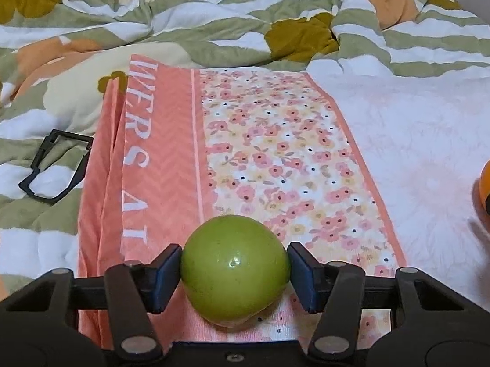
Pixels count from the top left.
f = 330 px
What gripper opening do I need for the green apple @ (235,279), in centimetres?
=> 4.8 cm
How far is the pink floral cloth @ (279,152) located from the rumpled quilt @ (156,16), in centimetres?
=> 64.7 cm
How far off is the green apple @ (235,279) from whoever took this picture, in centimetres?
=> 12.6 cm
